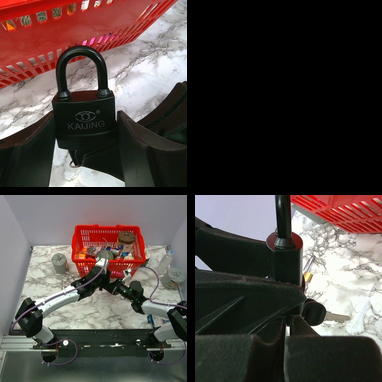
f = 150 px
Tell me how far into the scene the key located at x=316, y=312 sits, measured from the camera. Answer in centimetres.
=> 16.1 centimetres
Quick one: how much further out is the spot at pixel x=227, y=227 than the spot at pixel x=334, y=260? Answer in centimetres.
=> 26.2 centimetres
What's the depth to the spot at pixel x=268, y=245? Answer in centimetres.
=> 9.0 centimetres
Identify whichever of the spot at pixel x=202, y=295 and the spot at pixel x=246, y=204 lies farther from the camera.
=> The spot at pixel x=246, y=204
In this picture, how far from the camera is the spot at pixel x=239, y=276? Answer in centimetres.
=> 8.8 centimetres
